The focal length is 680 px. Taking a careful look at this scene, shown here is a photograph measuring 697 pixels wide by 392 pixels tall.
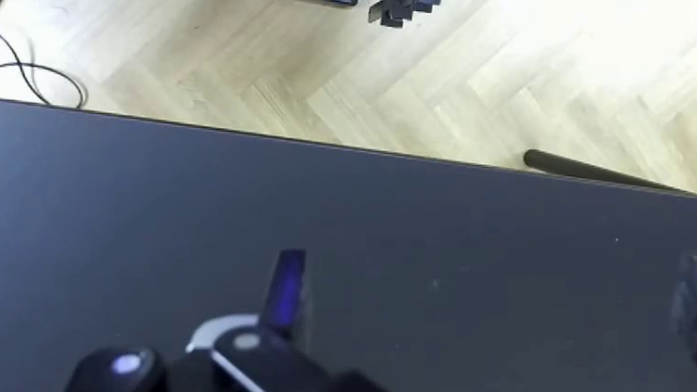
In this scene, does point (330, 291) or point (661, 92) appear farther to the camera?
point (661, 92)

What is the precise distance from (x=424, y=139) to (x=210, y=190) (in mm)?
917

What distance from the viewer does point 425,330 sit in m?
0.674

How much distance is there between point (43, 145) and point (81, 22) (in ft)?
2.799

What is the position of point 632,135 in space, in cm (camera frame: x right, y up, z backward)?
(65.2, 13.8, -154.0)

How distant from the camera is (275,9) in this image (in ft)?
4.598

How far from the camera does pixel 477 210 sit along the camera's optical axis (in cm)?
65.9

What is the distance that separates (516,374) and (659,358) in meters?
0.159

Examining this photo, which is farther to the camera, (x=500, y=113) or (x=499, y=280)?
(x=500, y=113)

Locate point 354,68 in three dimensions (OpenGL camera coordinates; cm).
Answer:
(1.3, 27.1, -144.1)

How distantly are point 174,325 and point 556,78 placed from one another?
1.126 meters

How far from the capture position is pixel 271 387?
101 mm

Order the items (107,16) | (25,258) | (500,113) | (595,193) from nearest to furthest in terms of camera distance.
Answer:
(25,258) < (595,193) < (107,16) < (500,113)

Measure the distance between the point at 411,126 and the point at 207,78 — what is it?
441 millimetres

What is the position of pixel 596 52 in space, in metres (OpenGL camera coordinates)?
(0.551, 0.319, -1.496)

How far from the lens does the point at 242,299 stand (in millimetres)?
644

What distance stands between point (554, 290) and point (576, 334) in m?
0.056

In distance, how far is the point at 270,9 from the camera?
1.401 meters

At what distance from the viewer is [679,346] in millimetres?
716

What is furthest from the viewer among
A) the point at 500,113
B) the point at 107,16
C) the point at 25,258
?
the point at 500,113

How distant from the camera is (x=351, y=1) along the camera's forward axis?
138.2 centimetres

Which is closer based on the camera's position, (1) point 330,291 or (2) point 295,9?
(1) point 330,291

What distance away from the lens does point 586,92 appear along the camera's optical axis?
1.510 meters
